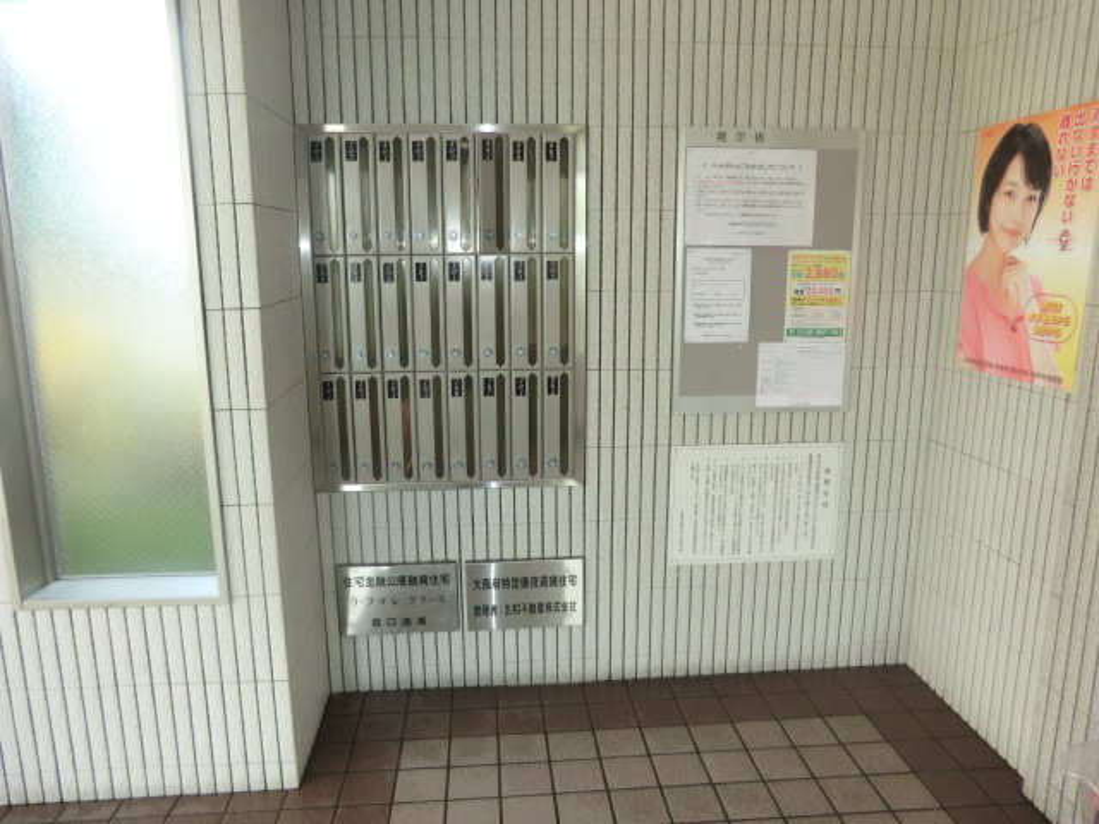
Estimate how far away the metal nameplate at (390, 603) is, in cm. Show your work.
Endpoints: (336, 600), (459, 596)
Physical size: about 41.4 cm
Apparent size = sqrt((459 - 336)^2 + (600 - 596)^2) = 123 px
Focal length: about 760 px
Depth = focal length * physical size / apparent size = 760 * 41.4 / 123 = 255.8 cm
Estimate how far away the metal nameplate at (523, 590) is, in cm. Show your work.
Endpoints: (464, 597), (584, 591)
Physical size: about 41.0 cm
Apparent size = sqrt((584 - 464)^2 + (597 - 591)^2) = 120 px
Depth = focal length * physical size / apparent size = 760 * 41.0 / 120 = 259.7 cm
